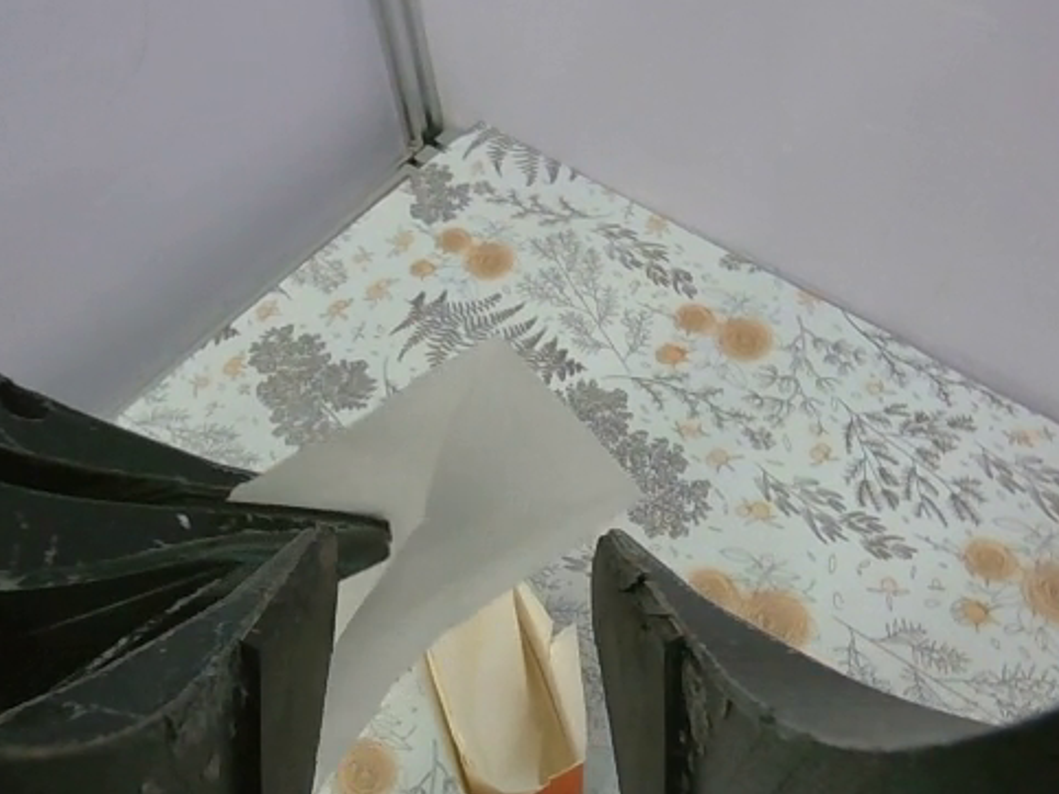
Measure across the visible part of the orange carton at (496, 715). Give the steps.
Physical size ≈ 6.7 cm
Opposite edges: (447, 732), (582, 688)
Size in pixels = √((582 − 447)² + (732 − 688)²) = 142 px
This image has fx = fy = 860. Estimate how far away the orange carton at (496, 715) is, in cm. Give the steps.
Distance = focal length × physical size ÷ size in pixels = 860 × 6.7 ÷ 142 = 40.6 cm
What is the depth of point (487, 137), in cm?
79.5
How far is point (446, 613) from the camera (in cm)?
20.0
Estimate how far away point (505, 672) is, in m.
0.424
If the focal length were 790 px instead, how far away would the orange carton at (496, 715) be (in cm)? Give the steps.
Distance = focal length × physical size ÷ size in pixels = 790 × 6.7 ÷ 142 = 37.3 cm
